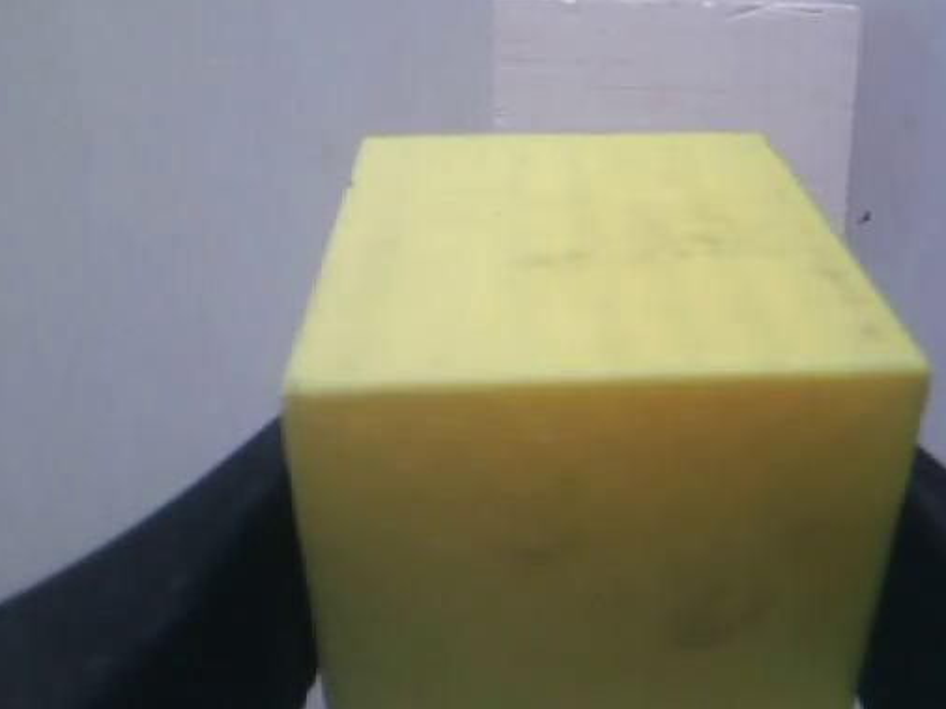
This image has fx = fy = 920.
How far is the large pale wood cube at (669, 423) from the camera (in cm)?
7.7
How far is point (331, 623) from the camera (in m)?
0.08
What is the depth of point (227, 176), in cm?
31.3
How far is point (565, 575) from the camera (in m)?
0.08
